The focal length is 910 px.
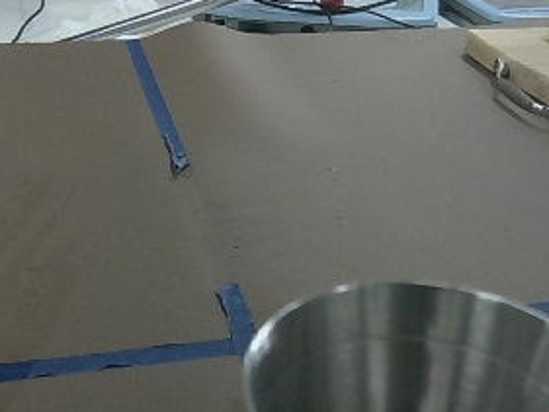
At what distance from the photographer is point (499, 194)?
44.8 cm

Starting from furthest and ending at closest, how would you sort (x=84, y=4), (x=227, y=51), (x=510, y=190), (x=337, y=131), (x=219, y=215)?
(x=84, y=4)
(x=227, y=51)
(x=337, y=131)
(x=510, y=190)
(x=219, y=215)

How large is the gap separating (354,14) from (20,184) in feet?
2.239

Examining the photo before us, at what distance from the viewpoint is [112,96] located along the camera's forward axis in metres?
0.560

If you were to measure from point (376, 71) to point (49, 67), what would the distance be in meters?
0.222

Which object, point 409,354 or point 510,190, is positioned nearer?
point 409,354

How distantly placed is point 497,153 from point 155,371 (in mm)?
263

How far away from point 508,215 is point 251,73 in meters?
0.240

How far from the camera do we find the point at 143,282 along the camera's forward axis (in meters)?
0.362

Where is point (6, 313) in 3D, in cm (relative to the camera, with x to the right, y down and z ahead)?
(-10.0, 4.0, 33.8)

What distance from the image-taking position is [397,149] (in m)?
0.496

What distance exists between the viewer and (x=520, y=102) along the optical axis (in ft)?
1.799

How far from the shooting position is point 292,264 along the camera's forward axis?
0.379m

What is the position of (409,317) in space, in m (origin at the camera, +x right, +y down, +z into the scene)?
(0.020, 0.017, 0.137)

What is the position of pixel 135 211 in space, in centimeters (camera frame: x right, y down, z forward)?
(-6.4, 0.3, 41.7)

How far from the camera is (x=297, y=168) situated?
47.0 centimetres

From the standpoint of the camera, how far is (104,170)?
45.9 centimetres

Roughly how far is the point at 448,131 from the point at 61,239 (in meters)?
0.240

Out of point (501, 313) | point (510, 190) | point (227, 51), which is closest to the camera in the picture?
point (501, 313)

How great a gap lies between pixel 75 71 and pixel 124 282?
27.9cm

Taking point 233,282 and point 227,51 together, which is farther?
point 227,51

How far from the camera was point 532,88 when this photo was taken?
1.886 ft

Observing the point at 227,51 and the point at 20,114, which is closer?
the point at 20,114
